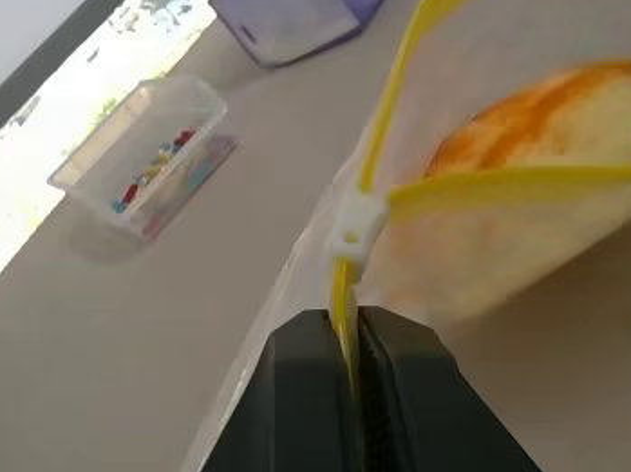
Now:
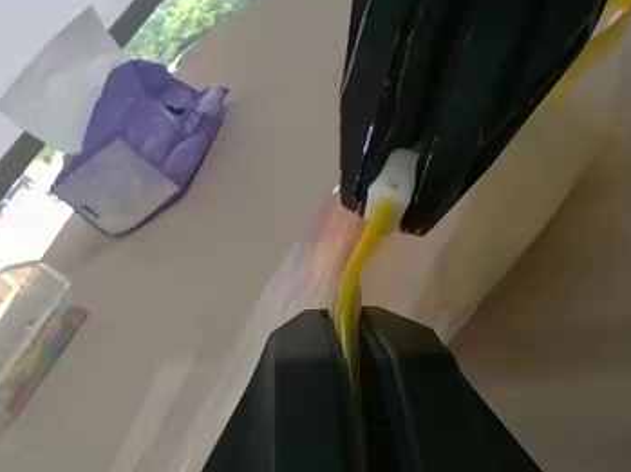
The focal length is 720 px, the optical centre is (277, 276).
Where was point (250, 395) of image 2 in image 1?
on the gripper
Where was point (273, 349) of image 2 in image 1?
on the gripper
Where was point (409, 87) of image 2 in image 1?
moved
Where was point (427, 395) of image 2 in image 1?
on the gripper
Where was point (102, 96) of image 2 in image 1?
out of view
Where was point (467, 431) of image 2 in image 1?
on the gripper
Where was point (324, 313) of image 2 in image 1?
on the gripper
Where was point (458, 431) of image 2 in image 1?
on the gripper
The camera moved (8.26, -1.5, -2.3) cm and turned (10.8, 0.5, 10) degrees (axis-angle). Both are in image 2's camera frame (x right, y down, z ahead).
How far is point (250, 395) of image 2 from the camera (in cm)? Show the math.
Same point in image 1: it moves with the camera, so can't triangulate
Depth by eye ≈ 7.6 cm
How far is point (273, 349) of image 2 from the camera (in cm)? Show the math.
Same point in image 1: it moves with the camera, so can't triangulate
Depth by eye ≈ 8.1 cm
